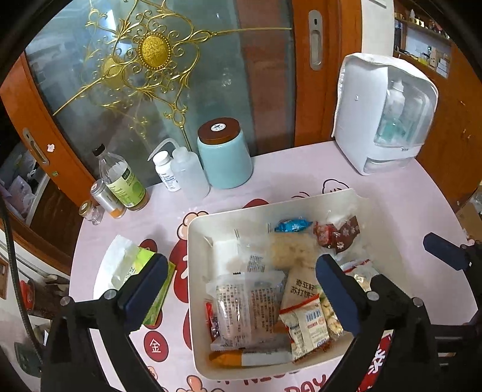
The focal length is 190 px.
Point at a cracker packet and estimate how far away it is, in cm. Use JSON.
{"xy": [305, 321], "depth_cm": 19.4}
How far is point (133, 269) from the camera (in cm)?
26.5
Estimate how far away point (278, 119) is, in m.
0.464
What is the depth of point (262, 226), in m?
0.330
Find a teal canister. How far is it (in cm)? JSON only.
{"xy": [221, 144], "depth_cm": 34.0}
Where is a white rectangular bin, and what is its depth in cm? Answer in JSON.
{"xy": [211, 237], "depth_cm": 33.8}
